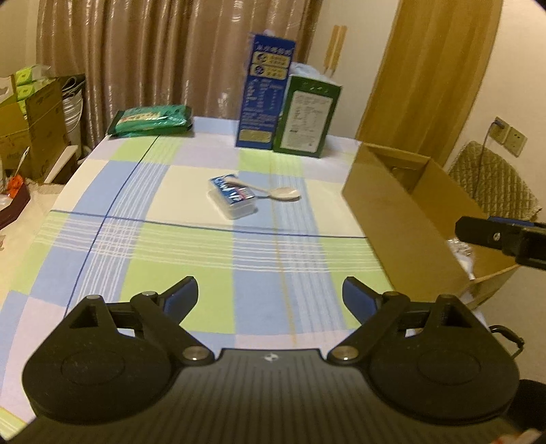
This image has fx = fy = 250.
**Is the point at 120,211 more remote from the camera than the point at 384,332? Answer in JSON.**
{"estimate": true}

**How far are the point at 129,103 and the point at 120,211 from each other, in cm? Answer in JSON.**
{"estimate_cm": 128.2}

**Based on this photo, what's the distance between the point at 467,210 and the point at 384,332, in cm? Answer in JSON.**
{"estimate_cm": 50.3}

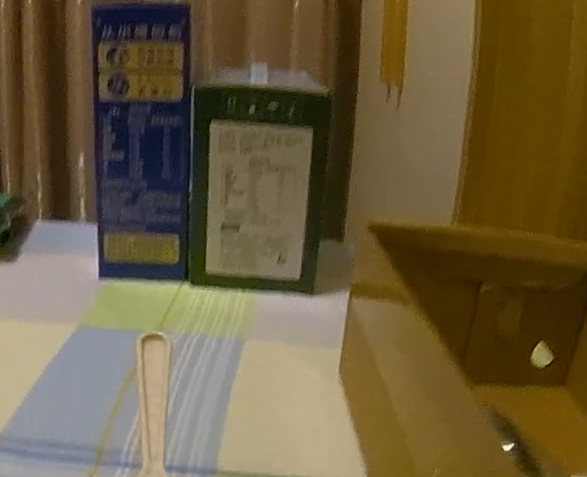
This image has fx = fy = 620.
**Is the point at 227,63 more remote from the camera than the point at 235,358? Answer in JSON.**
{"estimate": true}

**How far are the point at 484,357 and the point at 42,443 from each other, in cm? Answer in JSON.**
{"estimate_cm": 34.4}

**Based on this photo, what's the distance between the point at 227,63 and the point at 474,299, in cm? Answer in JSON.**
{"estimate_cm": 115.4}

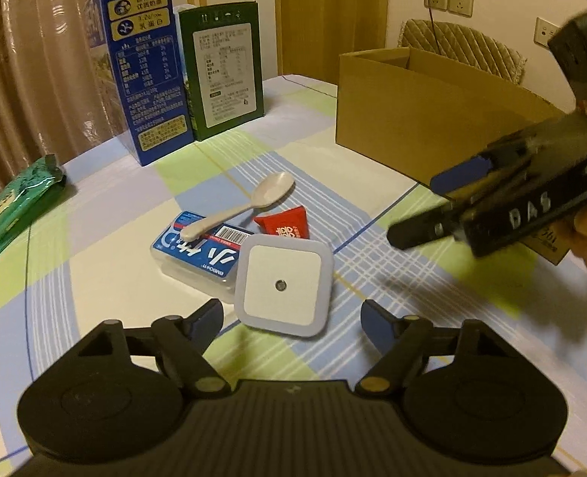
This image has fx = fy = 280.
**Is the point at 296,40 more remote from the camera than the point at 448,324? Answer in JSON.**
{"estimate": true}

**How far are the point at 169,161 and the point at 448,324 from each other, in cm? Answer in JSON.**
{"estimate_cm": 38.0}

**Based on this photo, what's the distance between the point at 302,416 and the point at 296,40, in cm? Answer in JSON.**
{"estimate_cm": 74.5}

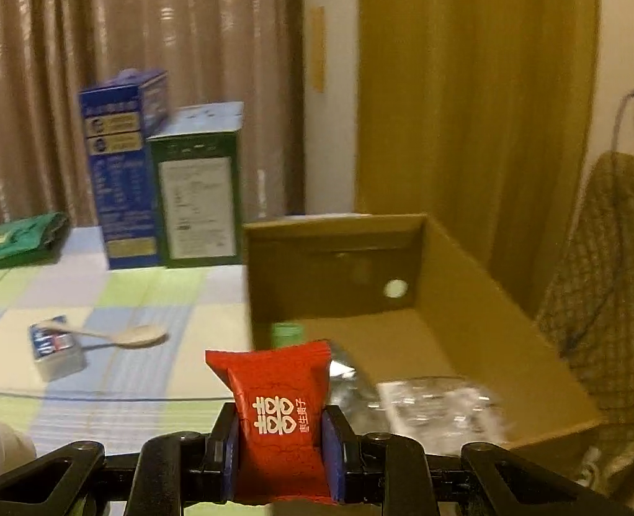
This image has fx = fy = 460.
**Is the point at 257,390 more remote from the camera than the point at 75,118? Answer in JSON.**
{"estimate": false}

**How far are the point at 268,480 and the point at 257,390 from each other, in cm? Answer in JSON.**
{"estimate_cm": 2.8}

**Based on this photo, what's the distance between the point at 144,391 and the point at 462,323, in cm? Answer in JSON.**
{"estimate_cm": 33.5}

